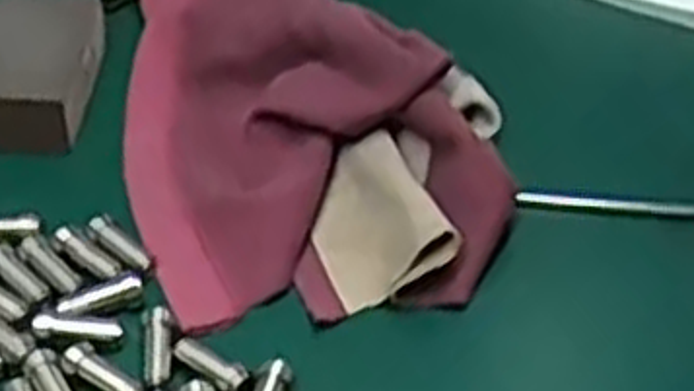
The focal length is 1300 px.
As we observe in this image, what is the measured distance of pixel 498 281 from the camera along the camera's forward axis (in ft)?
1.387

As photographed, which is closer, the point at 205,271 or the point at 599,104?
the point at 205,271

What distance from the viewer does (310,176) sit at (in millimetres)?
437

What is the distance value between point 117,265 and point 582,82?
213 millimetres

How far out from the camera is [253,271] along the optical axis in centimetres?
41.7

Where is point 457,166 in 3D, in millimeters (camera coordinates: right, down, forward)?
(36, -10, 429)

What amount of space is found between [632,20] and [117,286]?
0.231 m

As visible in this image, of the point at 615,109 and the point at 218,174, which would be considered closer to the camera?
the point at 218,174

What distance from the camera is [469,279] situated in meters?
0.410

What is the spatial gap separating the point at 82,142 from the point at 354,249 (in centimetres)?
13.4

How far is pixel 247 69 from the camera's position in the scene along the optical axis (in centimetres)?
47.6

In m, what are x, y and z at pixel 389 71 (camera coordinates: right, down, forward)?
(0.014, -0.042, 0.435)

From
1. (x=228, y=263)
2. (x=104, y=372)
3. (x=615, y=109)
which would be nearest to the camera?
(x=104, y=372)

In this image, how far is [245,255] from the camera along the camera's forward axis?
0.421m

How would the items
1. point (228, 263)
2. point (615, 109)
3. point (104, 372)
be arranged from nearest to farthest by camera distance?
point (104, 372)
point (228, 263)
point (615, 109)

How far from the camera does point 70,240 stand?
42.1cm

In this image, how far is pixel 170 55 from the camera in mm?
492

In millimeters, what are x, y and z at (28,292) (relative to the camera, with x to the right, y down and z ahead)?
(-100, 30, 406)

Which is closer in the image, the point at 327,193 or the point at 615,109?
the point at 327,193

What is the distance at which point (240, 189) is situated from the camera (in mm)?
438

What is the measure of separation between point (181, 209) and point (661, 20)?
20.6 centimetres

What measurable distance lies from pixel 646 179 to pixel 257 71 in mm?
162

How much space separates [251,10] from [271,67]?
0.024 m
